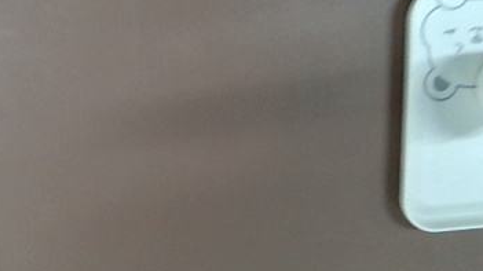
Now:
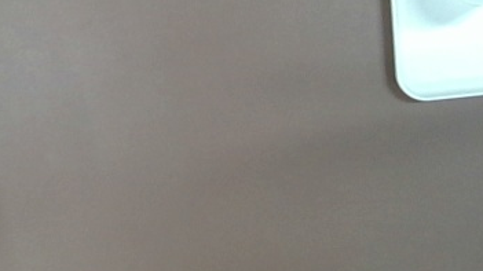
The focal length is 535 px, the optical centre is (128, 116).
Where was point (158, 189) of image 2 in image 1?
out of view
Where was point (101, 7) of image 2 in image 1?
[17, 89]
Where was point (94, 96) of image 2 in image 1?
[3, 212]
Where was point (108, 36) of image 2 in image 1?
[26, 130]
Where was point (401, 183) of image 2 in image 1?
out of view
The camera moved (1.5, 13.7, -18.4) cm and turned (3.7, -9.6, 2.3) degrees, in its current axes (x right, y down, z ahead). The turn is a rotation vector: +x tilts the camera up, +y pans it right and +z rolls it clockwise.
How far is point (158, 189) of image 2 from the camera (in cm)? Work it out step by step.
Match in image 1: out of view, so can't triangulate
Estimated depth ≈ 64.6 cm
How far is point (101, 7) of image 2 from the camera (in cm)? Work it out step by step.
Match in image 1: (17, 89)
Lens distortion: small
Corrected for the turn = (17, 89) rotated by (-3.7, 9.6, -2.3) degrees = (108, 126)
Disparity in y = 126 - 7 = 119 px
Pixels from centre = 126 - 116 = 10 px
Depth = (focal length * move down - pixels from centre * move ahead) / disparity = (535 * 13.7 - 10 * (-18.4)) / 119 = (7329.5 - (-184)) / 119 = 7513.5 / 119 = 63.1 cm
